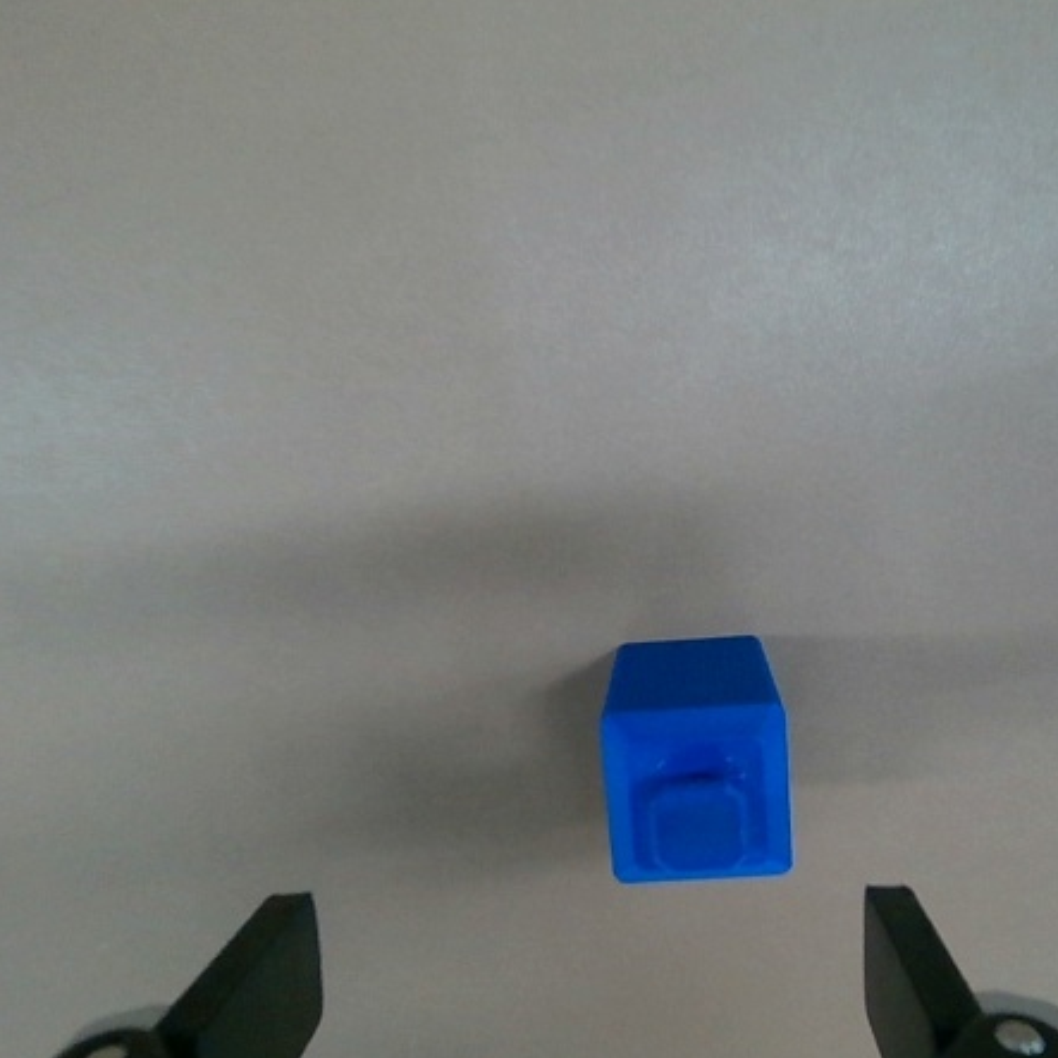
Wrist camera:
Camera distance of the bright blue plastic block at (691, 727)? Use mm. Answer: 223 mm, roughly.
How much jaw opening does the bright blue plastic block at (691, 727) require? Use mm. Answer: Probably around 44 mm.
